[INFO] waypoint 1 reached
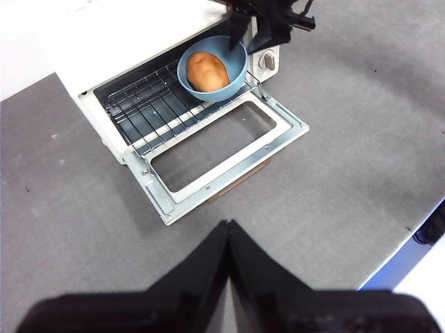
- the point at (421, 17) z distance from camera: 73 cm
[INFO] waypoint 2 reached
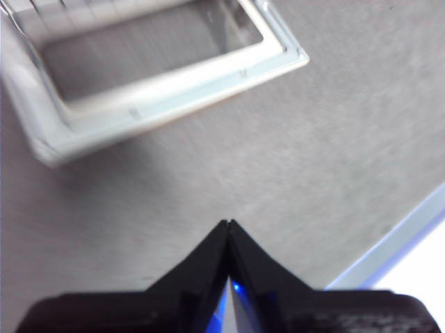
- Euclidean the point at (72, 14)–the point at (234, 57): 18 cm
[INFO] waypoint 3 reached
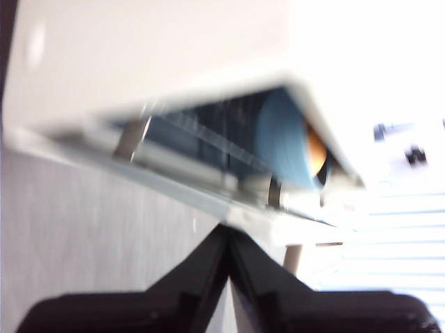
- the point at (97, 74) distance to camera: 13 cm
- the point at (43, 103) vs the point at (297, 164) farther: The point at (297, 164)
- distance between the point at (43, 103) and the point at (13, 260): 13 cm
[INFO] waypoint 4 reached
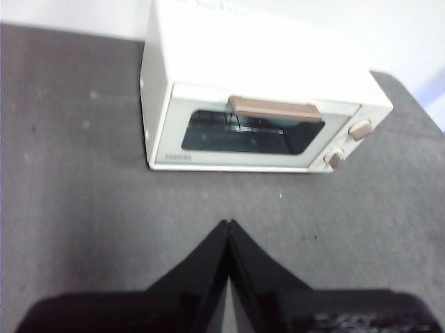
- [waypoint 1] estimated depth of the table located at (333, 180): 53 cm
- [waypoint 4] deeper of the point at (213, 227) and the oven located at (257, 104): The point at (213, 227)
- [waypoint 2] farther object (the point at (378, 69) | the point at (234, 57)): The point at (378, 69)
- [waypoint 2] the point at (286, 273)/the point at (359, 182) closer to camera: The point at (286, 273)
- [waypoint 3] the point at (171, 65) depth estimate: 11 cm
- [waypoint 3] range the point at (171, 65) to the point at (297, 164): 12 cm
